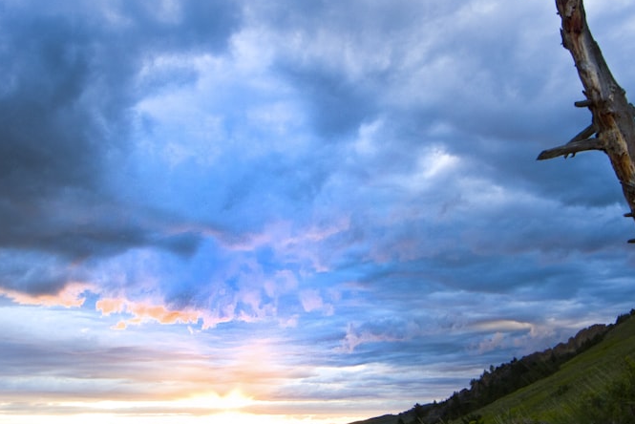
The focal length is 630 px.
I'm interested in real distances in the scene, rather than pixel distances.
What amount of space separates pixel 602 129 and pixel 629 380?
4.11m

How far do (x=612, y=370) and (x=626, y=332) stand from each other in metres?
13.8

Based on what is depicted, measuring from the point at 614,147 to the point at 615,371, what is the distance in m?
5.54

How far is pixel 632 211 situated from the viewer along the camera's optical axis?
32.6 feet

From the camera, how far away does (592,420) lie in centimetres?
876

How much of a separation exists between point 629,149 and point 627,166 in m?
0.28

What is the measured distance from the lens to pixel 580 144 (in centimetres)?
1033

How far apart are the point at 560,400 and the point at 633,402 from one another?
513 centimetres

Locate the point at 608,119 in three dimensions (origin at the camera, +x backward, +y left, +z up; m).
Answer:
(-10.19, -4.66, 1.47)

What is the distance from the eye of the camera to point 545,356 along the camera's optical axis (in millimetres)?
38406

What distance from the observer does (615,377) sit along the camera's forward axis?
36.7 ft

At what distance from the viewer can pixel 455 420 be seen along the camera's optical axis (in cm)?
1974

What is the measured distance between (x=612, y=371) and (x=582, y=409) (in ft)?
14.6

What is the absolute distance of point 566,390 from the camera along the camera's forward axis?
16279 mm

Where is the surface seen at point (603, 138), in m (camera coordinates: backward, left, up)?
(-10.22, -4.60, 1.17)

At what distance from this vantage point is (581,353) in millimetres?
28521

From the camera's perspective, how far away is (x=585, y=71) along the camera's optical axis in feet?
34.3

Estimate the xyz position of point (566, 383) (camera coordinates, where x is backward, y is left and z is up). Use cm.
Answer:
(-1757, -697, -480)
